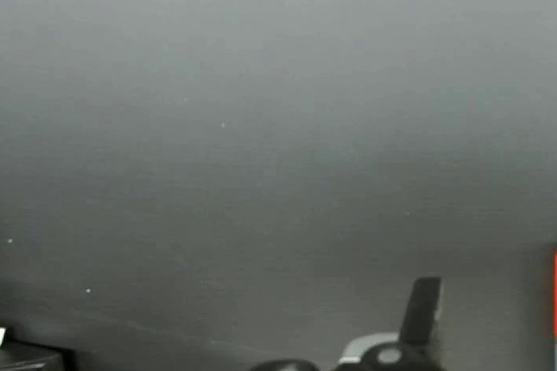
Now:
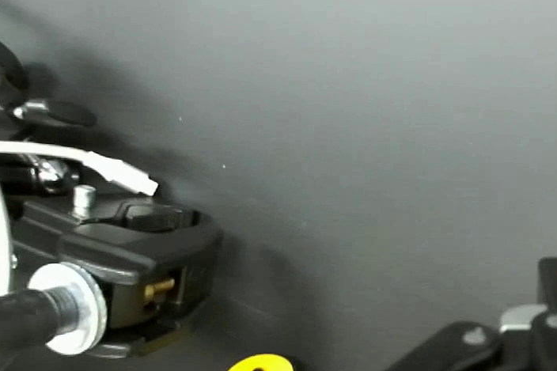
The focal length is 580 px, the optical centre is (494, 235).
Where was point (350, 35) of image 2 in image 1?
[211, 97]
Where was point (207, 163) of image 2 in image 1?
[65, 290]
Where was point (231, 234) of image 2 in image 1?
[123, 369]
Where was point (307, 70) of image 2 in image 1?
[164, 153]
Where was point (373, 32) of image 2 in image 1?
[241, 87]
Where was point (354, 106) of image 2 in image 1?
[241, 190]
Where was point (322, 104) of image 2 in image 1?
[197, 194]
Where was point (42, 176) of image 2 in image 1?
out of view
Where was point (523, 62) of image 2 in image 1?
[458, 98]
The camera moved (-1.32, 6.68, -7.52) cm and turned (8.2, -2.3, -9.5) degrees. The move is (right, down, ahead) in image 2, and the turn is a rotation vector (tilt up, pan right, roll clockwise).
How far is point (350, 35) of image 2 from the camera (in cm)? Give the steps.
In image 1: (211, 97)
Lens distortion: small
Corrected for the turn = (211, 97) rotated by (-8.2, 2.3, 9.5) degrees = (265, 143)
Parallax in y = 143 - 35 = 108 px
Pixels from centre = 143 - 235 = -92 px
Depth = (focal length * move down - pixels from centre * move ahead) / parallax = (580 * 6.68 - (-92) * (-7.52)) / 108 = (3874.4 - 691.84) / 108 = 3182.56 / 108 = 29.5 cm
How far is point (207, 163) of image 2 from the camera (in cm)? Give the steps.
In image 1: (65, 290)
Lens distortion: small
Corrected for the turn = (65, 290) rotated by (-8.2, 2.3, 9.5) degrees = (84, 303)
Parallax in y = 303 - 163 = 140 px
Pixels from centre = 303 - 235 = 68 px
Depth = (focal length * move down - pixels from centre * move ahead) / parallax = (580 * 6.68 - 68 * (-7.52)) / 140 = (3874.4 - (-511.36)) / 140 = 4385.76 / 140 = 31.3 cm
